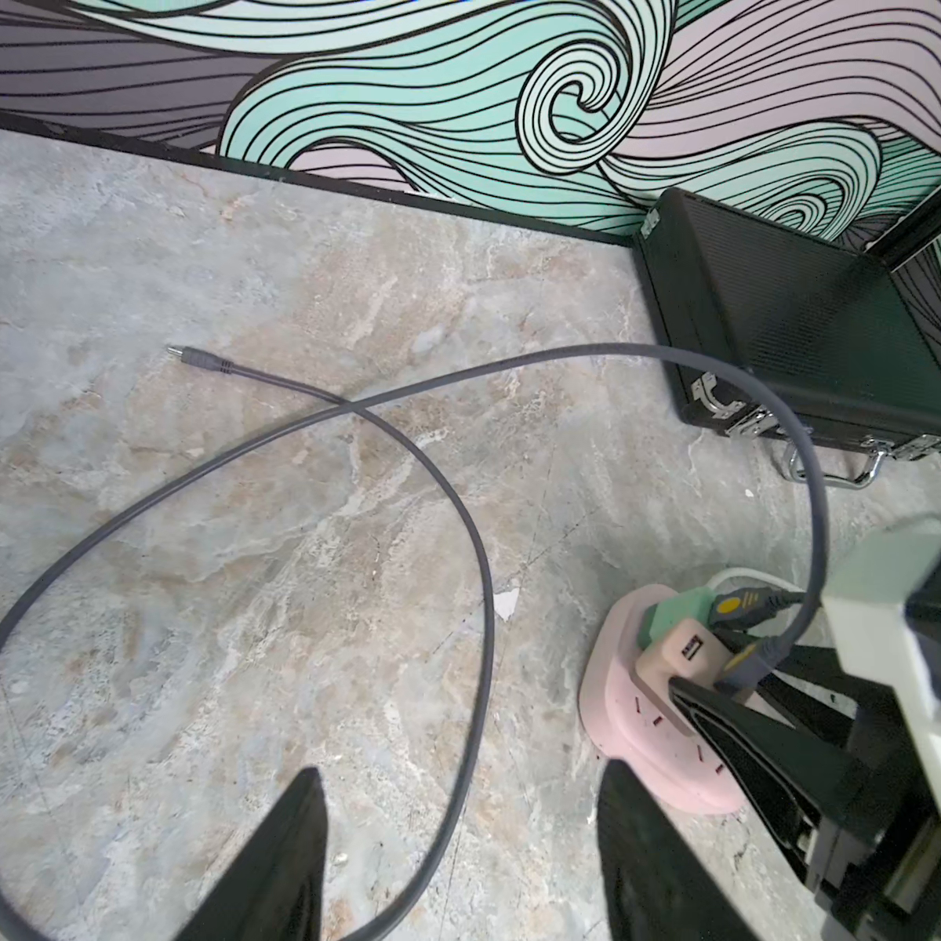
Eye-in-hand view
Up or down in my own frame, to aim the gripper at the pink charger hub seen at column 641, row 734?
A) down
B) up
A)
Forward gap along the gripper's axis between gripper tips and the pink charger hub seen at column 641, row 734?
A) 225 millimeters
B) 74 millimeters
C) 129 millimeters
C)
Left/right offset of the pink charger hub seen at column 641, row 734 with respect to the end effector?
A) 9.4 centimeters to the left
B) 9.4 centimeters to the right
B)
